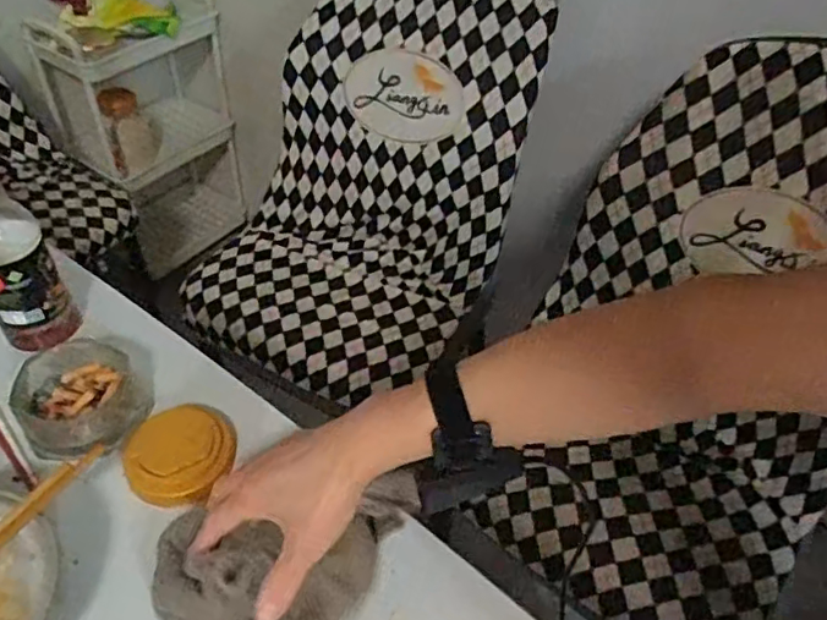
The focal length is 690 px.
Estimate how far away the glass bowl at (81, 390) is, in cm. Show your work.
Edge pixels: (8, 401), (154, 401)
Actual size ~ 12.6 cm
Size in the image = 154 - 8 = 146 px
Depth = focal length * actual size / size in the image = 690 * 12.6 / 146 = 59.5 cm
